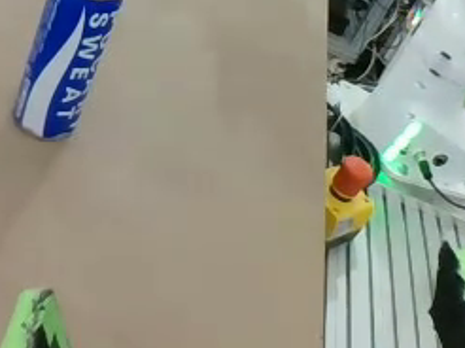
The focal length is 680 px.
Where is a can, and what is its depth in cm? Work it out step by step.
Location: (67, 52)
Endpoints: (34, 41), (99, 61)
Apparent size = √((99 - 34)² + (61 - 41)²) = 68 px
Real size ≈ 5.0 cm
Depth = focal length × real size / apparent size = 680 × 5.0 / 68 = 50.0 cm
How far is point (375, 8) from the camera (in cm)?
270.5
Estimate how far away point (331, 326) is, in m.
0.678
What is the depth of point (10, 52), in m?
0.589
